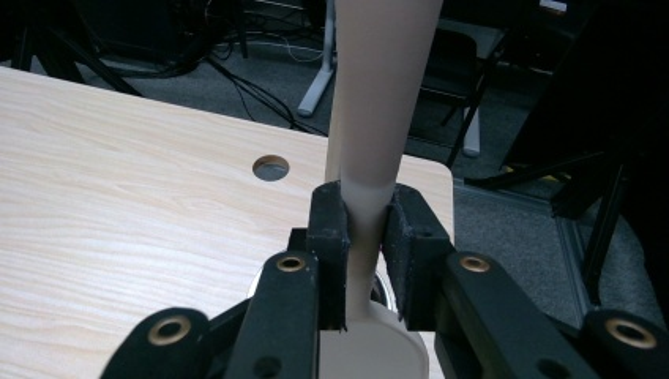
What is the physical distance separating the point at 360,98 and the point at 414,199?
0.037m

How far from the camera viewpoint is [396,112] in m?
0.067

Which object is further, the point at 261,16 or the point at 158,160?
the point at 261,16

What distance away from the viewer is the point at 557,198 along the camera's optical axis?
1269mm

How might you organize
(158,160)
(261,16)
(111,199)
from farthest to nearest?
(261,16)
(158,160)
(111,199)

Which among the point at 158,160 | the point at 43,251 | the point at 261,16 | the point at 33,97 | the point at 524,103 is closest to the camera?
the point at 43,251

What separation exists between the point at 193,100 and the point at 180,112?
43.61 inches

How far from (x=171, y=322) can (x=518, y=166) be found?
1550 millimetres

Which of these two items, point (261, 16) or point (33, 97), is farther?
point (261, 16)

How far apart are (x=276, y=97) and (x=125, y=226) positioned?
128.1cm

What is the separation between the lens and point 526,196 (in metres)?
1.313

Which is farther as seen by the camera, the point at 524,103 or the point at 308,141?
the point at 524,103

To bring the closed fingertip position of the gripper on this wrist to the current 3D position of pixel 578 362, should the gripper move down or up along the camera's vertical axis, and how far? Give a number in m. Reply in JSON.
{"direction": "down", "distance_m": 0.017}

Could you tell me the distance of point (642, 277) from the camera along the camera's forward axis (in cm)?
111.6

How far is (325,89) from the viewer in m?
1.655

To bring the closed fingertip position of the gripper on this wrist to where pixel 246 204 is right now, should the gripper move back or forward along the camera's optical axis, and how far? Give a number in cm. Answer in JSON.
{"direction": "forward", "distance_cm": 31.0}

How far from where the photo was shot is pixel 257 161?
472mm

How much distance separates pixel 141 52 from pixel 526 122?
1.656m

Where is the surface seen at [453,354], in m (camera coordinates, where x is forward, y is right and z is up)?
(0.069, 0.024, -0.034)

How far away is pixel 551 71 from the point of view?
1.806m

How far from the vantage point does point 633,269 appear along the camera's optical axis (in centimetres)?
113.1

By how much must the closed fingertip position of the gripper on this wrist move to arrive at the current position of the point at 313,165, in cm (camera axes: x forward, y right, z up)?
(36.1, -3.7, 4.0)

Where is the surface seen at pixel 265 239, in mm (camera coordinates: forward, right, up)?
(394, -78, -58)

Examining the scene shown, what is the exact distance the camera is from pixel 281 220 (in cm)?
41.3

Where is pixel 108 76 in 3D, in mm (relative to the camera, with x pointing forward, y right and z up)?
(1341, -889, 443)

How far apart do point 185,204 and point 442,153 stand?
1.197 metres

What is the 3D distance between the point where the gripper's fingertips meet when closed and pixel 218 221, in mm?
326
